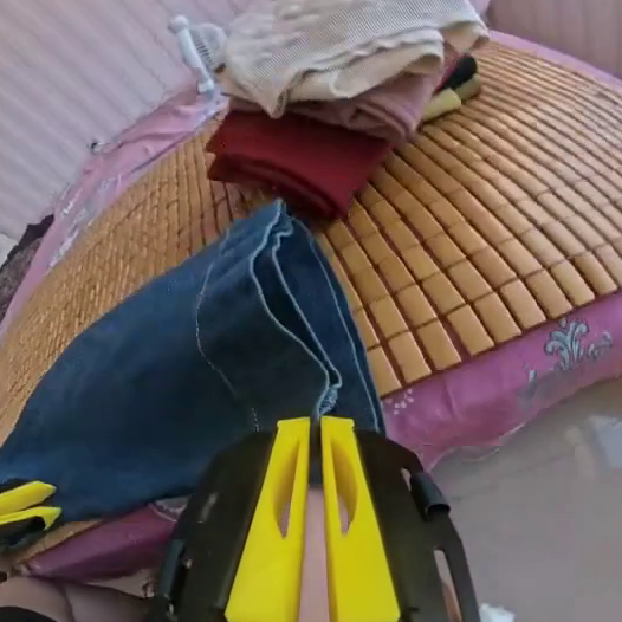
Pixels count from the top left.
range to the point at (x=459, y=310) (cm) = 25.9
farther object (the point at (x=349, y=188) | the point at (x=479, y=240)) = point at (x=349, y=188)
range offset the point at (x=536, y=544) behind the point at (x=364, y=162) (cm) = 11.6
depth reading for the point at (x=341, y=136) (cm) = 36.3
